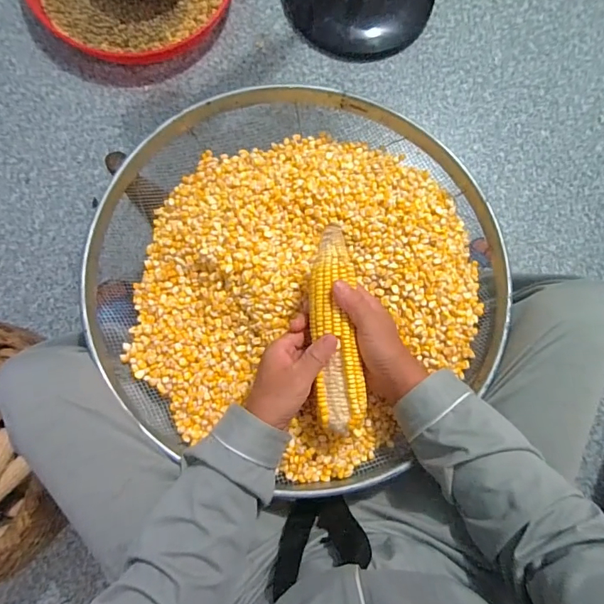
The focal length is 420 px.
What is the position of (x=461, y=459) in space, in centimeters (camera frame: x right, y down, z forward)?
(15.3, 15.2, 39.6)

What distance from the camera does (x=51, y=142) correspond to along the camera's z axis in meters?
0.965

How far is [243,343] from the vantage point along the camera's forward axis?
20.80 inches

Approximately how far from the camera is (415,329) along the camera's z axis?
1.690ft

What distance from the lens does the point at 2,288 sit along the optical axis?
0.904m

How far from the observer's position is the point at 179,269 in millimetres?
552

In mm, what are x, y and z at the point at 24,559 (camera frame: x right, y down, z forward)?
(-373, 349, 570)

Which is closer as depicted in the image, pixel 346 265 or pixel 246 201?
pixel 346 265

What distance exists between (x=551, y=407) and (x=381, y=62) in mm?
897

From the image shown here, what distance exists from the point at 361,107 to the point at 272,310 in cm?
30.9

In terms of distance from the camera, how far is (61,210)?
93.7 centimetres

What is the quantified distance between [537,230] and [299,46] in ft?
2.303

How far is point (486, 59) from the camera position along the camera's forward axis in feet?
3.346

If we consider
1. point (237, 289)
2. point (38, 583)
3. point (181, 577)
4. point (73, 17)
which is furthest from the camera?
point (73, 17)

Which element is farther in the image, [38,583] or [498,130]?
[498,130]

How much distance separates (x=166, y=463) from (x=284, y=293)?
22.6 centimetres

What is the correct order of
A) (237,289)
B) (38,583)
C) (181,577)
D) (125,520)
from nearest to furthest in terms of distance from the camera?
(181,577)
(125,520)
(237,289)
(38,583)

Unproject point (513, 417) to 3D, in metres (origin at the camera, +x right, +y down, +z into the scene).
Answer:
(0.228, 0.126, 0.445)

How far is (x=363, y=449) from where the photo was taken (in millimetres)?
487

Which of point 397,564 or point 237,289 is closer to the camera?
point 397,564

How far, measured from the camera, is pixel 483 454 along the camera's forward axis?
390 mm

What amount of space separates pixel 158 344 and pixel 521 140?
0.936 m

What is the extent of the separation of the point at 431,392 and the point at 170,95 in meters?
0.910
